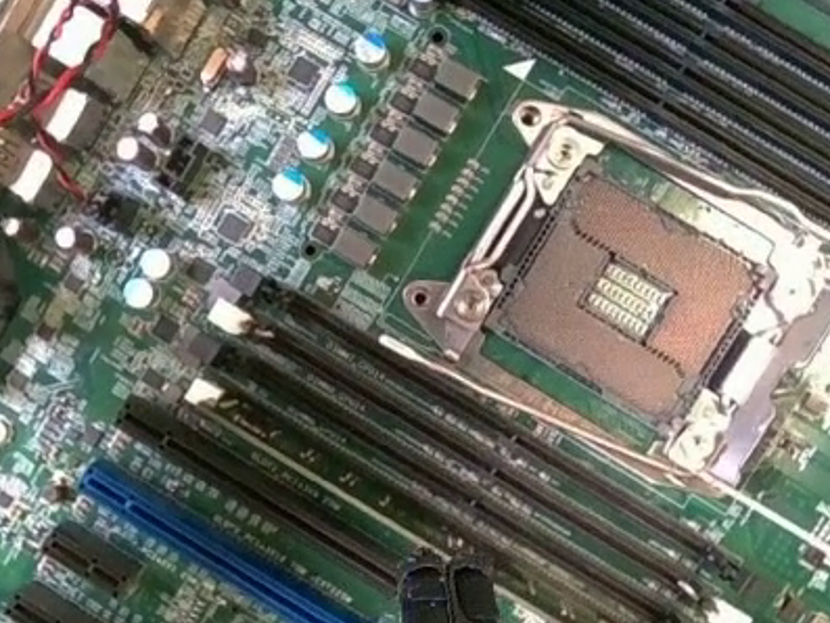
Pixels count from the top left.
Moving sideways, through which edge could the chip socket leave the frame only after the longer trip: right or left? Answer in JSON. -> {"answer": "left"}
Suppose the image were accidentally flipped top-to-bottom. On which side of centre would the chip socket then be, right or left? Answer in JSON. -> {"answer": "right"}
